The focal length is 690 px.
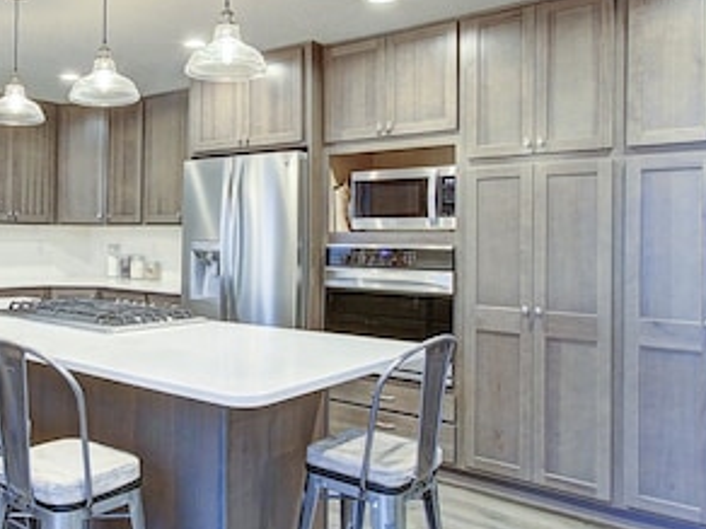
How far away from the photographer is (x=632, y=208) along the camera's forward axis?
350 centimetres

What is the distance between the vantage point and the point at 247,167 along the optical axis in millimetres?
4161

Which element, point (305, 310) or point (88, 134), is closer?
point (305, 310)

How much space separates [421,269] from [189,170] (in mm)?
1630

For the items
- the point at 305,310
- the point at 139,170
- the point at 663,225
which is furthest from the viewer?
the point at 139,170

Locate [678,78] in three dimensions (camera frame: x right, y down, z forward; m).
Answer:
(1.36, -0.82, 3.40)

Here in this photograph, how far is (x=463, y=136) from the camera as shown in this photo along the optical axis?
3845 millimetres

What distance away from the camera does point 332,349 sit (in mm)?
2339

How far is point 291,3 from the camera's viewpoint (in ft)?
11.3

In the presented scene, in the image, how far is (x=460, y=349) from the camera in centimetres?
386

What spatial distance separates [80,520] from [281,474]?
0.81 m

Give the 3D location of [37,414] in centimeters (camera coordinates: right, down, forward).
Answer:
(-124, 60, 254)

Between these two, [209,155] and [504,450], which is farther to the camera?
[209,155]

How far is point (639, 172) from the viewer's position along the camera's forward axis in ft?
11.4

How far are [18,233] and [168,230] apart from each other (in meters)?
1.35

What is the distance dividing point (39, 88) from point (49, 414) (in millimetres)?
3484

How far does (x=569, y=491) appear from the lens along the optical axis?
3.62 meters

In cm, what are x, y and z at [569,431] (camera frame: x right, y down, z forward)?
(96, 78, 362)

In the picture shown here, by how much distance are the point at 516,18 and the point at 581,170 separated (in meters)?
0.83

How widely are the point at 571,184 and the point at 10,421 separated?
2.82 meters

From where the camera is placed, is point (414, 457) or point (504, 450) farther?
point (504, 450)

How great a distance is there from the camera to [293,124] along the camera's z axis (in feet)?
13.7

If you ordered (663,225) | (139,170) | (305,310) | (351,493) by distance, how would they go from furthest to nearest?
(139,170), (305,310), (663,225), (351,493)
